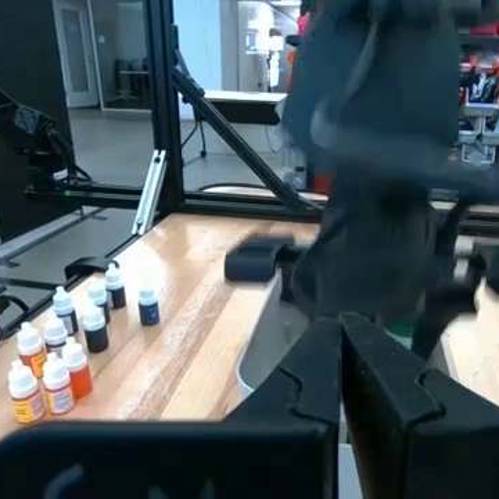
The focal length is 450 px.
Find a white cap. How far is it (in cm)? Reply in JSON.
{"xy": [57, 376], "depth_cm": 33.1}
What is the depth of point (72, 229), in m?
2.923
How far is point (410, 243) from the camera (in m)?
0.191
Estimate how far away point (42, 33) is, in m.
2.718
